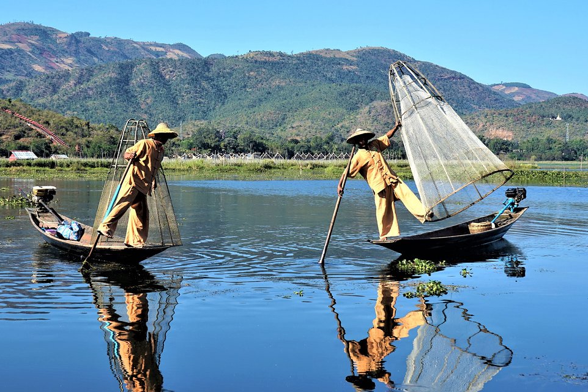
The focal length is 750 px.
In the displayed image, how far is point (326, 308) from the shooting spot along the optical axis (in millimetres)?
12042

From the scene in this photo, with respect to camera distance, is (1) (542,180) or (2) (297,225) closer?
(2) (297,225)

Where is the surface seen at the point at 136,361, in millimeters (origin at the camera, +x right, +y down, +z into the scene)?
(-1885, 1977, 9000)

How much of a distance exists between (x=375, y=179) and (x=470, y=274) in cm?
280

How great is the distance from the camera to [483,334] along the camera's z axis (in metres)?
10.5

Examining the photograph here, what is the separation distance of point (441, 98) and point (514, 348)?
8.59 m

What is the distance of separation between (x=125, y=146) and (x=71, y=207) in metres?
14.8

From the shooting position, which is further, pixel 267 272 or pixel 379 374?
pixel 267 272

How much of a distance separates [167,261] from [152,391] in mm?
8786

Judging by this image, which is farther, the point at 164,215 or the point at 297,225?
the point at 297,225

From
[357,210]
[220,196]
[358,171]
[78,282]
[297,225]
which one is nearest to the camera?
[78,282]

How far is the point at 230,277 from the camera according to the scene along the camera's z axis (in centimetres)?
1482

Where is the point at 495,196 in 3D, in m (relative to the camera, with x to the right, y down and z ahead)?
(11.31, 0.05, 42.73)

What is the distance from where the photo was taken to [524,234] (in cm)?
2316

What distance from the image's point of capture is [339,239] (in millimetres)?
21095

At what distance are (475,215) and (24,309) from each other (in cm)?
2049

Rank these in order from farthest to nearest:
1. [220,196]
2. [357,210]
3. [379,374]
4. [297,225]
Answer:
[220,196] → [357,210] → [297,225] → [379,374]

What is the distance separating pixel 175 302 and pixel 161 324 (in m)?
1.53

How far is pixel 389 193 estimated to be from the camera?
16.4m

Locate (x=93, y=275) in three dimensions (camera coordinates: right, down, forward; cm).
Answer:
(-394, 156, 1471)

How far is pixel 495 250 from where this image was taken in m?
19.5

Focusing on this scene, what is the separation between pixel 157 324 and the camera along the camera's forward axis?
426 inches

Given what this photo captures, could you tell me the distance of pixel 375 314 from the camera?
1163 cm
